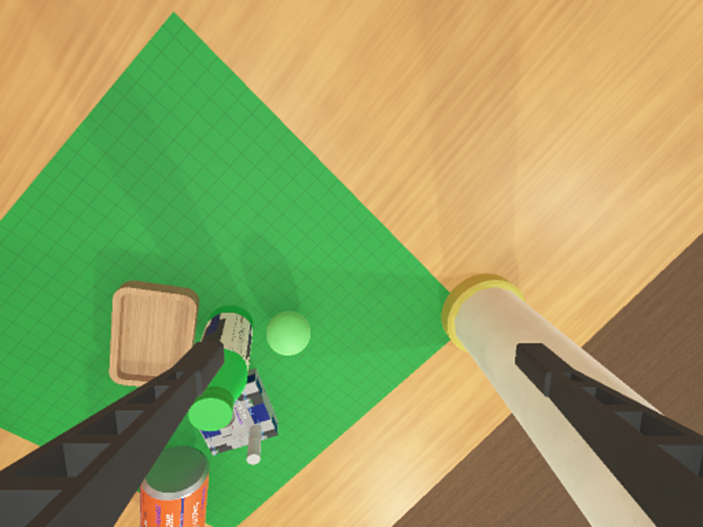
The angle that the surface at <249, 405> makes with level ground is 1°.
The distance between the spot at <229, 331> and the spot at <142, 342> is 4.1 in.
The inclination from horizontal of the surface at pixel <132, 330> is 0°.
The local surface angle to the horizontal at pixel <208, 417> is 0°.
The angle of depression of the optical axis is 66°.
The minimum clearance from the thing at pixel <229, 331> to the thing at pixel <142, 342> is 0.4 in.
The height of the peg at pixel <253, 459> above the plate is 1.5 in.
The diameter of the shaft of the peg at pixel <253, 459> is 0.5 in.
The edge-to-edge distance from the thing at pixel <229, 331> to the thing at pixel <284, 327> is 0.5 in.
